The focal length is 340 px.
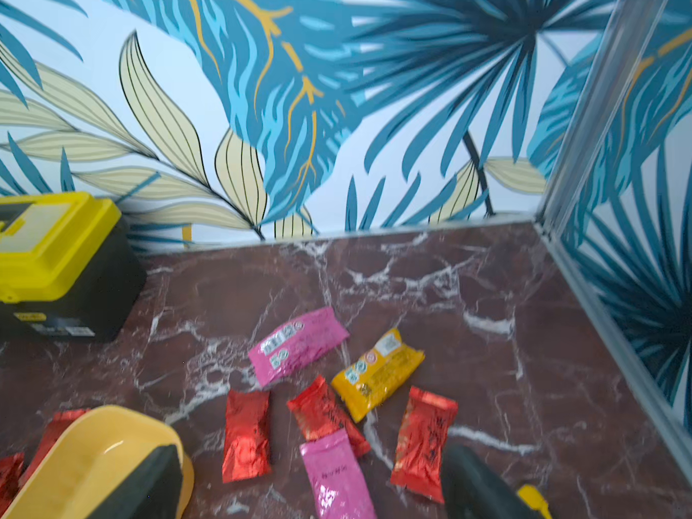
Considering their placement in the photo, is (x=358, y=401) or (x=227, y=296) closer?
(x=358, y=401)

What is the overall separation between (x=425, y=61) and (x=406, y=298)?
0.27m

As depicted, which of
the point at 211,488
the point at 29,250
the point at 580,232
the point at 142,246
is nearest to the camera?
the point at 211,488

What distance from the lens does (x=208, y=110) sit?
1.459 feet

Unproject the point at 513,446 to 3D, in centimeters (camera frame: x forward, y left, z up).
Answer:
(32.4, -14.8, -15.8)

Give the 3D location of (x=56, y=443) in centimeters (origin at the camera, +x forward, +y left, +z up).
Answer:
(30.0, 28.3, -16.8)

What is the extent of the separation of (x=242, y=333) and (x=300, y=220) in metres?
0.20

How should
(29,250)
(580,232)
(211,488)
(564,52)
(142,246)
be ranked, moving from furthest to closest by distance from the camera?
(142,246) > (580,232) > (564,52) > (29,250) > (211,488)

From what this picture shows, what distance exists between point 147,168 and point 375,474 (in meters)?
0.48

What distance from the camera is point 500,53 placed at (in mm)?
444

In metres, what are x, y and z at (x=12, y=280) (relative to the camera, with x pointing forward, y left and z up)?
(0.355, 0.389, -0.023)

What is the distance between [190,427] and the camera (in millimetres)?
367

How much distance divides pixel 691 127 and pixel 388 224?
0.34 metres

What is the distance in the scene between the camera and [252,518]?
32.0cm

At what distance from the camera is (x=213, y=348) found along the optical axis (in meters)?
0.42

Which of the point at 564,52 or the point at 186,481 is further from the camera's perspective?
the point at 564,52

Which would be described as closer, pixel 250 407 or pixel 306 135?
pixel 250 407

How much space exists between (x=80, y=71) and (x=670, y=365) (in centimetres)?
74.3

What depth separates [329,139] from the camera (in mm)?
480

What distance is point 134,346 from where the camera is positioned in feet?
1.39

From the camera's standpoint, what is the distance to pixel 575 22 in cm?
43.7

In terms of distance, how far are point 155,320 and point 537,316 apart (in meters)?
0.48

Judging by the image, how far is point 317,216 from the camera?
0.56m
